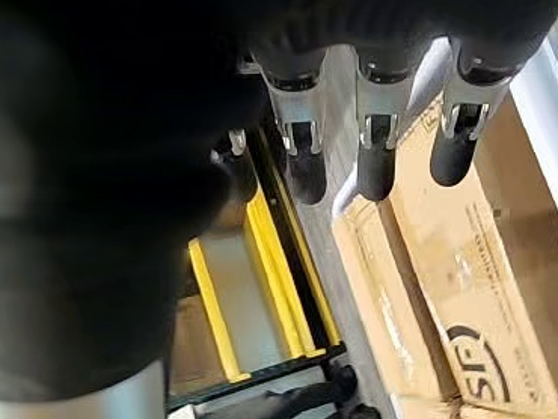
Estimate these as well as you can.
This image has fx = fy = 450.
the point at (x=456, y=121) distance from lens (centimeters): 13.1
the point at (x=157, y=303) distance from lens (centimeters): 7.0
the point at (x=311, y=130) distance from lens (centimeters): 14.3
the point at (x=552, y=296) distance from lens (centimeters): 36.3
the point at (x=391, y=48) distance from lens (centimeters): 11.5
